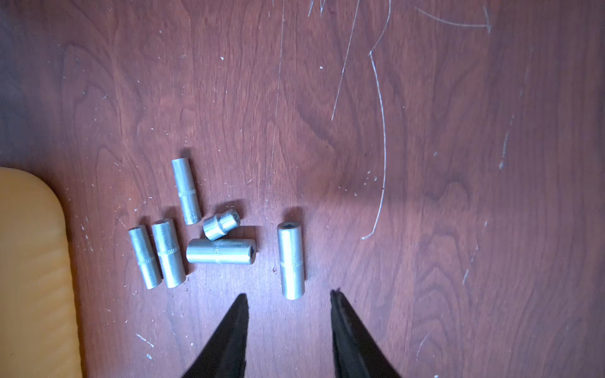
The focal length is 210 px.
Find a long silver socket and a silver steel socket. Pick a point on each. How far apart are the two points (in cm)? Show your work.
Long silver socket: at (288, 229), depth ≈ 13.7 cm
Silver steel socket: at (186, 185), depth ≈ 15.0 cm
Offset across the image ≈ 7.7 cm
Depth offset = 15.0 - 13.7 = 1.3 cm
Distance = √(offset across the image² + depth offset²) = √(7.7² + 1.3²) = 7.8 cm
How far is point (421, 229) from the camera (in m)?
0.14
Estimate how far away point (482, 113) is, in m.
0.12
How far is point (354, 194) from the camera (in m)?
0.14
